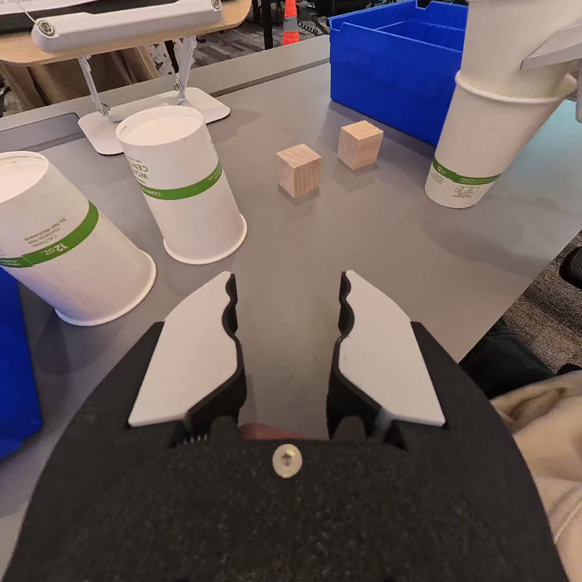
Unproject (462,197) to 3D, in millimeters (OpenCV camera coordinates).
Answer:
(188, -102, 268)

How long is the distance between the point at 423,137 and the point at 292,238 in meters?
0.28

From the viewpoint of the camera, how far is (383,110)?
0.38 meters

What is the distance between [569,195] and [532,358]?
0.703 ft

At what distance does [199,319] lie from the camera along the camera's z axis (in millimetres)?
91

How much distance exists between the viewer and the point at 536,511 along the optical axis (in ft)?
0.15

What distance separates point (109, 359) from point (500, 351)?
455 mm

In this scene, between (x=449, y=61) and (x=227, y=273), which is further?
(x=449, y=61)

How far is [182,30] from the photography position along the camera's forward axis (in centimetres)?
30.7

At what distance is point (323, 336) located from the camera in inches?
7.94

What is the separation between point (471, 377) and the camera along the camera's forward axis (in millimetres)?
312

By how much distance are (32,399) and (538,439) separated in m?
0.40

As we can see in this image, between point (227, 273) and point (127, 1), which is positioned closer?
point (227, 273)

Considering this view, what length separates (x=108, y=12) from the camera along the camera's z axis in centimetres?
25.8

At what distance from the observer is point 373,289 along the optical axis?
0.11 meters

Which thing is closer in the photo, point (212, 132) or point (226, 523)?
point (226, 523)

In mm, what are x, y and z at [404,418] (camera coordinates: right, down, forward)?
(28, 32, 60)
